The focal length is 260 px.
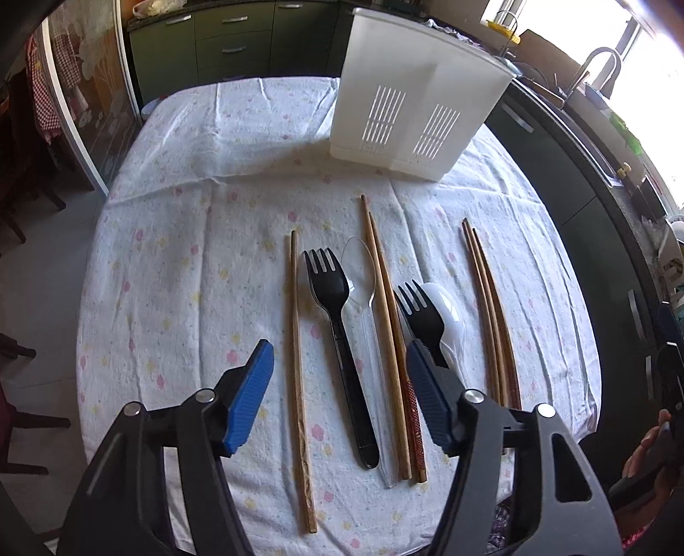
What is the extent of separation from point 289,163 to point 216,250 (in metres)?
0.116

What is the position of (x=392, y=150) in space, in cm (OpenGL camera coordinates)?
(5.2, 13.0, -23.8)

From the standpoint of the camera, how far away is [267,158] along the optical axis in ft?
0.783

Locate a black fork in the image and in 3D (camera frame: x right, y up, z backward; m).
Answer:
(338,325), at (-0.001, -0.031, -0.180)

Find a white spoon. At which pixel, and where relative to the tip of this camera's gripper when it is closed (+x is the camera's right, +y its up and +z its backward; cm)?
[447,319], offset (8.1, 0.6, -5.4)

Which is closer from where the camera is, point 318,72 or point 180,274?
point 180,274

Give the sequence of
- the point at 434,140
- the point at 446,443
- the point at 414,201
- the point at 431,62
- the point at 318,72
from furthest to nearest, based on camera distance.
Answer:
the point at 318,72, the point at 414,201, the point at 434,140, the point at 431,62, the point at 446,443

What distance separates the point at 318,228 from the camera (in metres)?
0.216

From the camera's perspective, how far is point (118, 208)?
185 millimetres

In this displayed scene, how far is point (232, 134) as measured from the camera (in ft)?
0.820

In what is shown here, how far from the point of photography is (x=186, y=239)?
0.616ft

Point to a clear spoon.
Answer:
(368, 321)

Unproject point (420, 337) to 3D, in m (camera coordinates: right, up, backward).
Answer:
(0.060, -0.042, -0.184)

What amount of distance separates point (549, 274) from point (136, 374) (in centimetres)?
43.3

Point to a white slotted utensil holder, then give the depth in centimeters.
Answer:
(415, 99), 17.9 centimeters

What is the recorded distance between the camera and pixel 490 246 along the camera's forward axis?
249 millimetres

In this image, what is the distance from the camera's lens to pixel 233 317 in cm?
17.2

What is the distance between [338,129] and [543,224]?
0.319 metres

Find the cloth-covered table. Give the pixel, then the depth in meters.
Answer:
(180, 180), 0.212 meters

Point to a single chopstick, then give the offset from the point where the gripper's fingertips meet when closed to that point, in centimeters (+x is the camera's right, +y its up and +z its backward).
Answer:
(298, 377), offset (-2.6, -2.8, -3.1)

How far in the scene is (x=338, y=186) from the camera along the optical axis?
0.781 ft

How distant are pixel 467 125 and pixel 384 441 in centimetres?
27.3

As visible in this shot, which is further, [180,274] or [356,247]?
[356,247]
